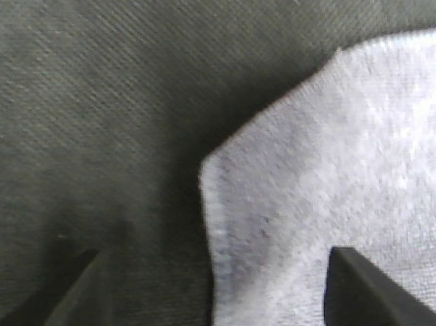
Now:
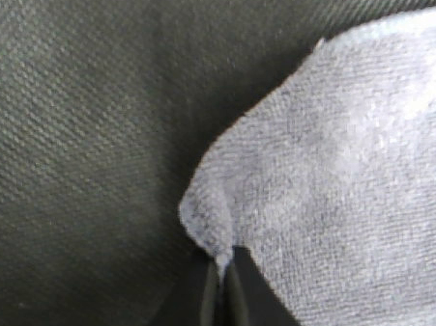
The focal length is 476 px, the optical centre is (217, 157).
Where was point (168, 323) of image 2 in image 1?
on the gripper
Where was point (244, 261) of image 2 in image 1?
on the gripper
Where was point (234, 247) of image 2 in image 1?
moved
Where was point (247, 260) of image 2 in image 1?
on the gripper
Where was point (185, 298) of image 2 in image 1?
on the gripper
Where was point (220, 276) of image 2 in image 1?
on the gripper
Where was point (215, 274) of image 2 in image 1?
on the gripper
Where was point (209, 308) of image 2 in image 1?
on the gripper
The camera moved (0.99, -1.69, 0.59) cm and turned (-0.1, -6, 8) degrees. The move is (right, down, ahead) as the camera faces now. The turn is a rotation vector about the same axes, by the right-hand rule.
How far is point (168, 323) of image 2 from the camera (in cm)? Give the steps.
Same point in image 1: it moves with the camera, so can't triangulate
Depth ≈ 8.2 cm
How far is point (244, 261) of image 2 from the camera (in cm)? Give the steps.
Same point in image 1: it moves with the camera, so can't triangulate
Depth ≈ 10.7 cm
